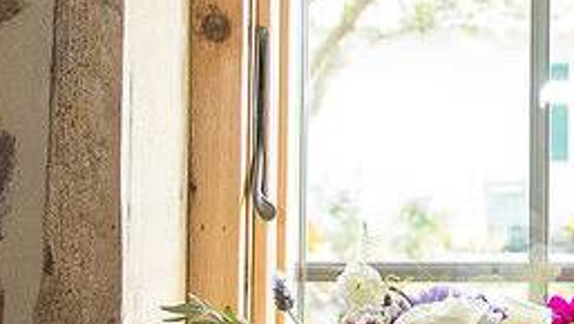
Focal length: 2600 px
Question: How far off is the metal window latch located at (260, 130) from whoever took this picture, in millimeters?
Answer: 1976 millimeters.

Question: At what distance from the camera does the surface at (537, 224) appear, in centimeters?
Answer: 201.1 centimeters.

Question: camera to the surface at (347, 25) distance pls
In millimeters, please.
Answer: 2034 millimeters.

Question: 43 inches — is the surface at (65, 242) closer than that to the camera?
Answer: No.

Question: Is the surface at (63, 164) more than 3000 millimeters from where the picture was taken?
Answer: No.

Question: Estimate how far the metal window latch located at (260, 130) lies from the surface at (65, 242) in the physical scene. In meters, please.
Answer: 0.212 meters.

